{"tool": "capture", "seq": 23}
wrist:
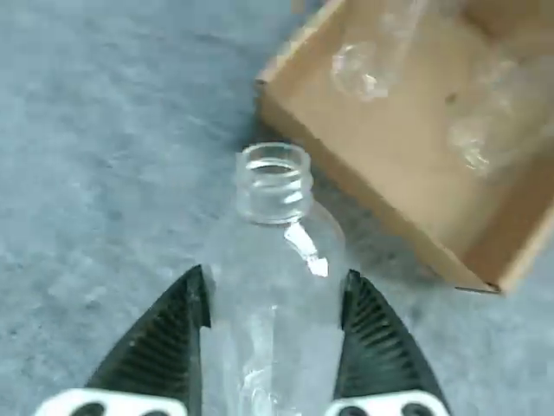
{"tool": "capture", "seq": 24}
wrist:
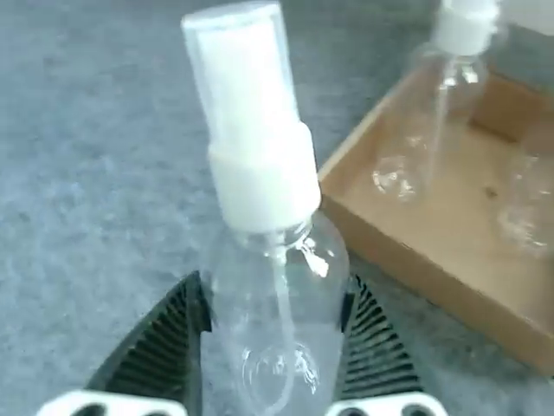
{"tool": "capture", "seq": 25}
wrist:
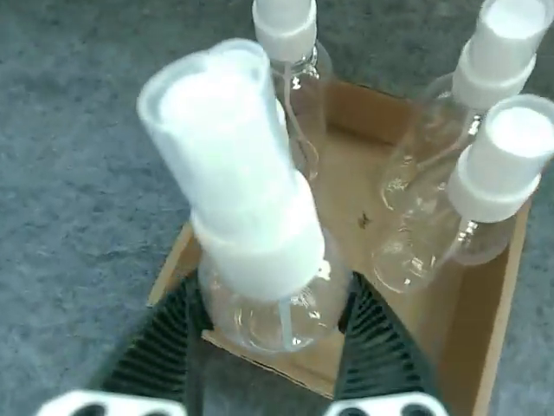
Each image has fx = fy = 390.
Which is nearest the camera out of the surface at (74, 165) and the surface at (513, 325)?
the surface at (513, 325)
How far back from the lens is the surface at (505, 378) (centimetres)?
approx. 20.4 centimeters
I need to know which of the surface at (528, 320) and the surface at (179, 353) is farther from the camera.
the surface at (528, 320)
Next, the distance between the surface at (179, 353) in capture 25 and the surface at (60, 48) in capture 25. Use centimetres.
approx. 28.5 centimeters
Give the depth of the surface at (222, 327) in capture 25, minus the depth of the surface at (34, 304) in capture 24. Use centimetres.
-10.3 centimeters
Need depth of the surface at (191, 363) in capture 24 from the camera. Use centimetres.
approx. 9.0 centimeters
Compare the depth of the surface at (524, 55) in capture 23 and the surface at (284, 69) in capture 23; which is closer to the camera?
the surface at (284, 69) in capture 23
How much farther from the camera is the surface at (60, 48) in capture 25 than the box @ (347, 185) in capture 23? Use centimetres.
7.5 centimeters
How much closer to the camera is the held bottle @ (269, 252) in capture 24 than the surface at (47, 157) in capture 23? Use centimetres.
10.9 centimeters
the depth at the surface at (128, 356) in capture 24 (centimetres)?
approx. 8.4 centimeters
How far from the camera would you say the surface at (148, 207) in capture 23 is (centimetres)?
approx. 20.8 centimeters
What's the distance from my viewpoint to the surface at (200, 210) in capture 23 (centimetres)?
approx. 21.1 centimeters
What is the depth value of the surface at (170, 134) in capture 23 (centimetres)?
approx. 21.6 centimeters
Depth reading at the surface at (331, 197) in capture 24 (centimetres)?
approx. 20.4 centimeters
